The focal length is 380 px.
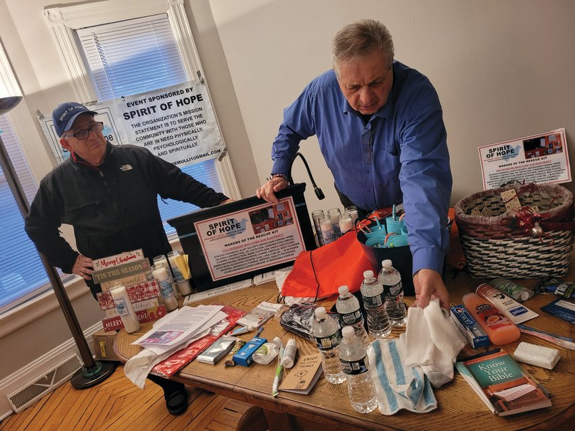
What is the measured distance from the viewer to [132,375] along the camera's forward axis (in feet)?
4.21

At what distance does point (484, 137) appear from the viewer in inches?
83.0

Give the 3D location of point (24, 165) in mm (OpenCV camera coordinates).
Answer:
(-1752, -336, 2551)

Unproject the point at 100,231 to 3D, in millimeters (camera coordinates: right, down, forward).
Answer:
(-1122, 95, 2295)

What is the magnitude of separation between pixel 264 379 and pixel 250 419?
0.63m

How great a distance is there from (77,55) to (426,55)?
2384mm

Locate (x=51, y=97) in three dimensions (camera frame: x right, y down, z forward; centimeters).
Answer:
(-163, -81, 264)

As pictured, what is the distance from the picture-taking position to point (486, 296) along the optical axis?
3.77 ft

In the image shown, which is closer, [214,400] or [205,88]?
[214,400]

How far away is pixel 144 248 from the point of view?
7.86 feet

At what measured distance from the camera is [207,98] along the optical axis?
313cm

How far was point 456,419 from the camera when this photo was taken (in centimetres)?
82

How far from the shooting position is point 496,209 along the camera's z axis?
4.69ft

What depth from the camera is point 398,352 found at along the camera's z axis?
1.01m

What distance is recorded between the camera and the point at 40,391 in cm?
252

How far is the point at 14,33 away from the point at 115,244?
157 centimetres

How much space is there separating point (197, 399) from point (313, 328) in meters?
1.47

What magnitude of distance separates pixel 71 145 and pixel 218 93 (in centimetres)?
140

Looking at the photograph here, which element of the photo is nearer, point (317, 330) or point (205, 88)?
point (317, 330)

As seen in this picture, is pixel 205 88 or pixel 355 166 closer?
pixel 355 166

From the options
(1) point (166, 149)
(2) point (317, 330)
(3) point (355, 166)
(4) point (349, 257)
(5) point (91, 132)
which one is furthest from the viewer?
(1) point (166, 149)

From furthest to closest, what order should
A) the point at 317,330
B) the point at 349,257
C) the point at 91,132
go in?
the point at 91,132
the point at 349,257
the point at 317,330

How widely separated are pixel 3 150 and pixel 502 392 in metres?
2.52
